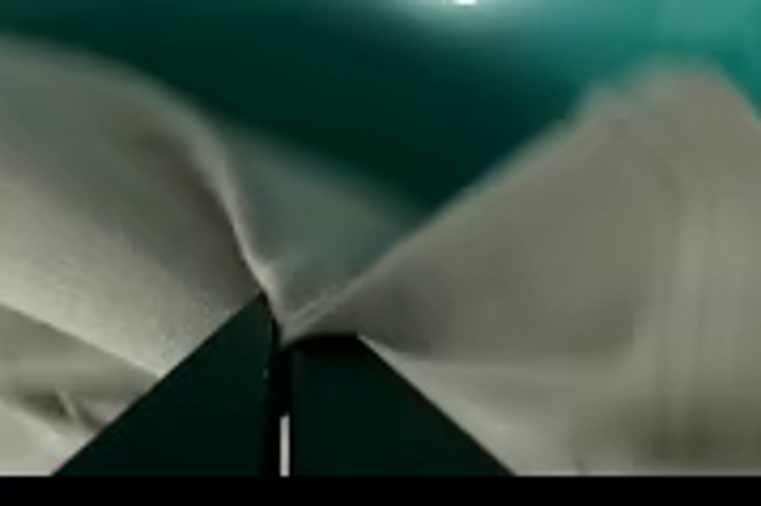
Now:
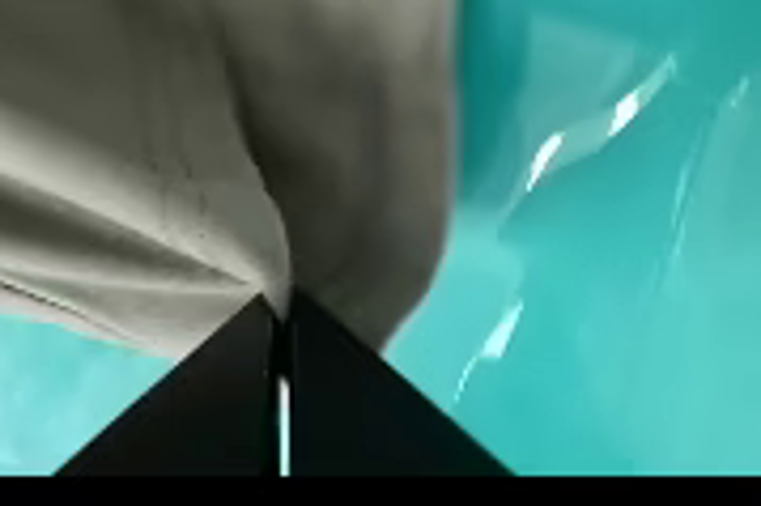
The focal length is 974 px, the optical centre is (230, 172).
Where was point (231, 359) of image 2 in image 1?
on the gripper
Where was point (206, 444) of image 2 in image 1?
on the gripper
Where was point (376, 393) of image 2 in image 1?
on the gripper
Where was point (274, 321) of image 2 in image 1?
on the gripper
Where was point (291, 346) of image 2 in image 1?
on the gripper
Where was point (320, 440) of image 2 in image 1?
on the gripper
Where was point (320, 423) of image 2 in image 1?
on the gripper
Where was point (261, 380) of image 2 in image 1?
on the gripper
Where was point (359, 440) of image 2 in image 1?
on the gripper
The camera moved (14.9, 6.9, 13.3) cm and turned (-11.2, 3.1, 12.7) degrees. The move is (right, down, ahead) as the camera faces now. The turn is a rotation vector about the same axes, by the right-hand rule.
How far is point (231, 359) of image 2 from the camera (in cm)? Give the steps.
Match in image 1: it moves with the camera, so can't triangulate
Depth ≈ 13.6 cm
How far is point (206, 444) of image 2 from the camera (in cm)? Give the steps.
Match in image 1: it moves with the camera, so can't triangulate
Depth ≈ 11.0 cm
